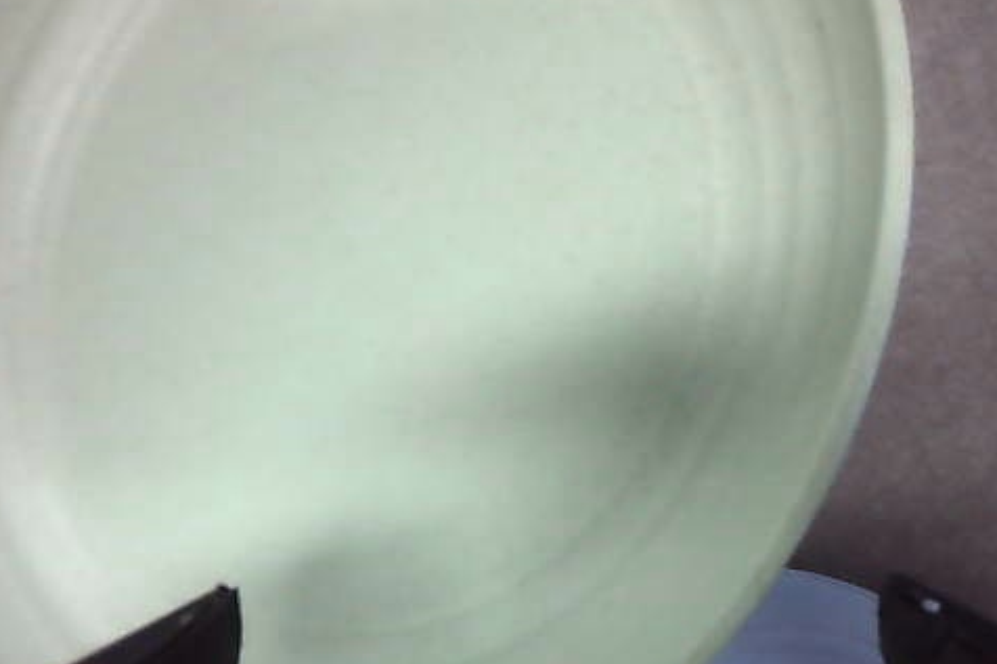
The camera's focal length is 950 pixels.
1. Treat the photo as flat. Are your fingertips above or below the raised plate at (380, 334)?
In the photo, the fingertips are below the raised plate at (380, 334).
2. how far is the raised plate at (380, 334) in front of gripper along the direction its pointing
7.3 centimeters in the pointing direction.
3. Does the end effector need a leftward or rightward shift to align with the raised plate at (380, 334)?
From what I can see, left.
